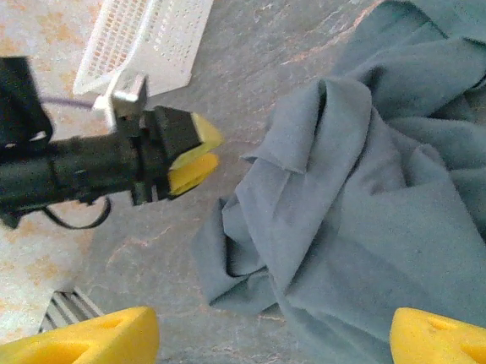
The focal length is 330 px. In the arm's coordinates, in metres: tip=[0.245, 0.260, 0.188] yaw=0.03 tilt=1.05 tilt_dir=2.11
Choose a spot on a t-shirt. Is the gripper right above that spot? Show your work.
T-shirt: at (380, 193)
Going straight down, the gripper lands at: (443, 331)
Gap right in the image ≈ 0.006 m, after correcting for the viewing angle (in raw pixels, the point is left of the landing spot)
Gap up in the image ≈ 0.065 m
Image right, in the arm's axes = (cos(yaw), sin(yaw)) = (cos(0.03), sin(0.03)) = (1.000, 0.030)
Image up, in the arm's axes = (-sin(yaw), cos(yaw)) = (-0.030, 1.000)
Move = gap right × image right + gap up × image up = 0.006 × (1.000, 0.030) + 0.065 × (-0.030, 1.000) = (0.004, 0.065) m
Target = tip + move = (0.245, 0.260) + (0.004, 0.065) = (0.249, 0.325) m
Length of the move = √(0.004² + 0.065²) = 0.065 m
Lined up (within 0.02 m)? 0.065 ≥ 0.02, so no
